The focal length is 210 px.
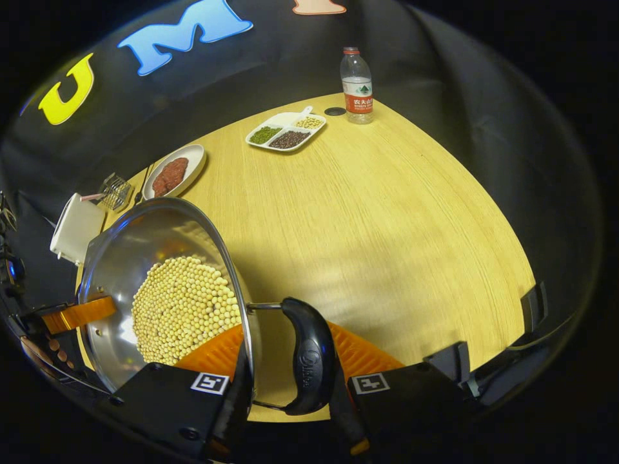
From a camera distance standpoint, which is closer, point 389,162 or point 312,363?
point 312,363

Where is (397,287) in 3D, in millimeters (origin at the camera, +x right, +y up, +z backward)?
(101, -69, -212)

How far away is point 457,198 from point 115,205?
0.81 meters

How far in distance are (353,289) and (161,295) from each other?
21.6cm

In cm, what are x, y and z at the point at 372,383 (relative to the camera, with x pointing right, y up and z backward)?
(2.6, -6.5, -5.7)

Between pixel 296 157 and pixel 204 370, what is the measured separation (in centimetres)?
36.9

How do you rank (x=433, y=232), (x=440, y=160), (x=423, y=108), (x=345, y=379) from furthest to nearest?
1. (x=423, y=108)
2. (x=440, y=160)
3. (x=433, y=232)
4. (x=345, y=379)

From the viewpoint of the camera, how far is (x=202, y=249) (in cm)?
17.4

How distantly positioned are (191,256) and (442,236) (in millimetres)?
299

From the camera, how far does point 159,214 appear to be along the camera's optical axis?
153 millimetres

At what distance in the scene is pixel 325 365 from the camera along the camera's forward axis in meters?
0.07

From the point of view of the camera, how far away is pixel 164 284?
0.592ft

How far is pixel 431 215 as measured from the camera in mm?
248

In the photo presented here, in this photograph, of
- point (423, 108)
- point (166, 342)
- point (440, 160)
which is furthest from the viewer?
point (423, 108)

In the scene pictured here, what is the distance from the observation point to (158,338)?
5.85 inches

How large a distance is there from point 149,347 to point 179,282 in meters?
0.10

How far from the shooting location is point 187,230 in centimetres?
15.9

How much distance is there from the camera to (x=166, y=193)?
0.38m

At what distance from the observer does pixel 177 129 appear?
0.46 m

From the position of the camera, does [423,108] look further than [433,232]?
Yes

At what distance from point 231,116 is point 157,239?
51.5 centimetres

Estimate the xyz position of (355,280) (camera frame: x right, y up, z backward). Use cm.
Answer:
(5.3, -6.2, -22.7)

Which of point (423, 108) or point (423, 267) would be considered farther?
point (423, 108)
